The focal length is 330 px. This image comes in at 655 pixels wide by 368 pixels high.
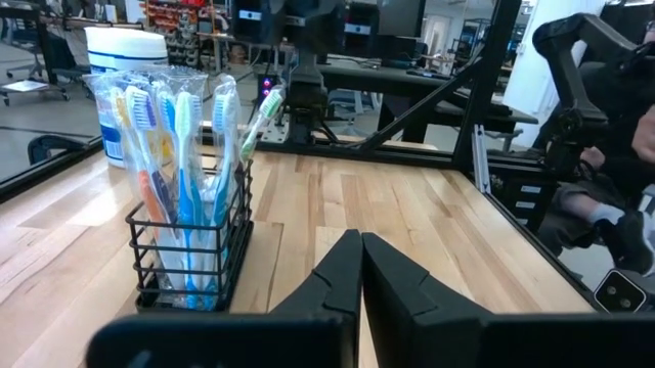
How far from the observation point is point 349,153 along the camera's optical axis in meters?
0.719

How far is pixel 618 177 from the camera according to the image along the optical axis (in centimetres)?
120.2

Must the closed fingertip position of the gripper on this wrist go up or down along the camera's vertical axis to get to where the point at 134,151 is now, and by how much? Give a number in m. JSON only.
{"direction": "up", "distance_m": 0.046}

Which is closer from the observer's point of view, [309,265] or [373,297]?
[373,297]

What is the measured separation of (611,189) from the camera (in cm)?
121.4

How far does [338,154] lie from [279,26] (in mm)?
334

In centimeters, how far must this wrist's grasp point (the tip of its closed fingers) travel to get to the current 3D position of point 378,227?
38.0

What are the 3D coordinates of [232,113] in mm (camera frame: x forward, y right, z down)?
(256, -76, -57)

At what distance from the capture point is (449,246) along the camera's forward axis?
0.456 metres

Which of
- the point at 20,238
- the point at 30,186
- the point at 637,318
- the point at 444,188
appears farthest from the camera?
the point at 444,188

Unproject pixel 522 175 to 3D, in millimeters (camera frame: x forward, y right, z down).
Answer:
(743, 434, -27)

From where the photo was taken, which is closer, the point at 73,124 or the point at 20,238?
the point at 20,238

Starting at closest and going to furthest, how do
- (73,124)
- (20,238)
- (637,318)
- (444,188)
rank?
(637,318)
(20,238)
(444,188)
(73,124)

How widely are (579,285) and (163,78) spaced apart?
1.643 feet

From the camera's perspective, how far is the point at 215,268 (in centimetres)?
27.9

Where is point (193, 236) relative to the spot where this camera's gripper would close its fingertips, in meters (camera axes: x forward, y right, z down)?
(0.152, -0.118, 0.020)

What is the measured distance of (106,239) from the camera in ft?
1.260

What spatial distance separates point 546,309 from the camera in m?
0.365

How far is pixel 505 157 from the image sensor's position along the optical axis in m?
0.792

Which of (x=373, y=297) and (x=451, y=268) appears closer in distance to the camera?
(x=373, y=297)

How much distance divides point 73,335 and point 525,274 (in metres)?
0.485

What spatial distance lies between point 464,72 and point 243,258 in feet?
1.824

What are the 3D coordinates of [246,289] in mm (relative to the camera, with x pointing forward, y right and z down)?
(339, -86, 105)

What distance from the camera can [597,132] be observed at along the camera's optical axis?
2.294 feet

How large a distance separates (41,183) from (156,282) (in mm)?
336

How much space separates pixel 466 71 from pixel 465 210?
288 mm

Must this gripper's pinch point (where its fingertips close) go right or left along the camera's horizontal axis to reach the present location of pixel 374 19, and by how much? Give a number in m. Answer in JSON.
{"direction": "right", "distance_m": 0.045}
